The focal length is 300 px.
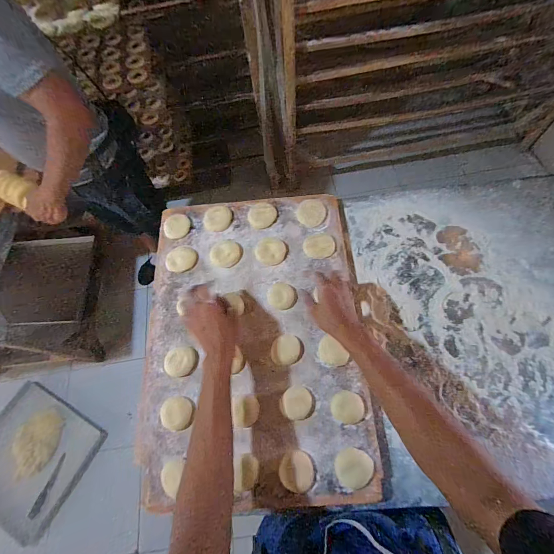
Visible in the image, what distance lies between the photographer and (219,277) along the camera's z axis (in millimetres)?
639

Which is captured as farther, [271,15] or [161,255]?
[271,15]

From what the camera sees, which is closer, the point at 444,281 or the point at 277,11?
the point at 444,281

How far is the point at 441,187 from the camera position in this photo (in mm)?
714

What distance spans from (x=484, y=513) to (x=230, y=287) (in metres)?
0.506

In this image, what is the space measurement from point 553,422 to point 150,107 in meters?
1.693

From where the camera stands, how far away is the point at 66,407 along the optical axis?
145.6 centimetres

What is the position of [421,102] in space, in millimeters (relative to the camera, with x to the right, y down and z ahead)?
(606, -731, 1238)

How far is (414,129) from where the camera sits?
51.46 inches

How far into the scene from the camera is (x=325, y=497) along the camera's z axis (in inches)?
19.20

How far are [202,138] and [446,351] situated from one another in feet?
4.957

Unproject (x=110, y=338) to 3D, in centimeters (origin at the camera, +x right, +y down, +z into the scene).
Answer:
(-86.8, 32.0, 154.4)

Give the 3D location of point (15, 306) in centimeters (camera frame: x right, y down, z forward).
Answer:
(-97.1, 11.0, 109.9)

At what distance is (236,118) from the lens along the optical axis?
1566 mm

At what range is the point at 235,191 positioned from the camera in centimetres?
176.4

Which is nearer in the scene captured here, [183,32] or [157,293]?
[157,293]

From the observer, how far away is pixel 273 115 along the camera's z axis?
1.400 metres

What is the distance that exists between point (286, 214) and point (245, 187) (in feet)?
3.748

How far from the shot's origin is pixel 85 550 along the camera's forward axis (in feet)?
4.641

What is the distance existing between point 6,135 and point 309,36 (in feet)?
3.482

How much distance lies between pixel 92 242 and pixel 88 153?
70.5 centimetres

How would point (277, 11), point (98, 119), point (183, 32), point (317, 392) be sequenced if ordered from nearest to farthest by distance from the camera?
point (317, 392)
point (98, 119)
point (277, 11)
point (183, 32)

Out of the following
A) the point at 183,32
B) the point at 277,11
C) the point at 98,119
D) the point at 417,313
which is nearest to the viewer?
the point at 417,313
